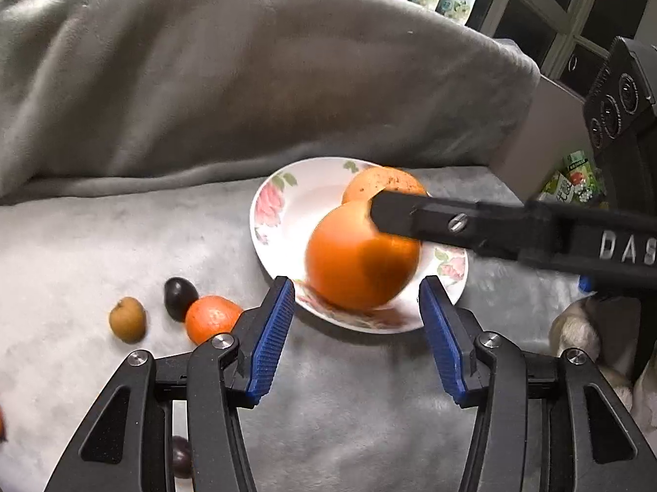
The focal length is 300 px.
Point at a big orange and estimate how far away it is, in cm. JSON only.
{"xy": [359, 267], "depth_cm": 16.6}
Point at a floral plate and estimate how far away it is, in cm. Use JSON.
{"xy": [288, 205], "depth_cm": 24.4}
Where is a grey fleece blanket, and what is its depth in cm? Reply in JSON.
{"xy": [138, 70], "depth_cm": 17.1}
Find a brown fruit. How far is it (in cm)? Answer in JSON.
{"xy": [127, 320], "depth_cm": 12.9}
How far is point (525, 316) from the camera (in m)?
0.240
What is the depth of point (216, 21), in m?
0.173
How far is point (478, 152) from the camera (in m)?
0.428
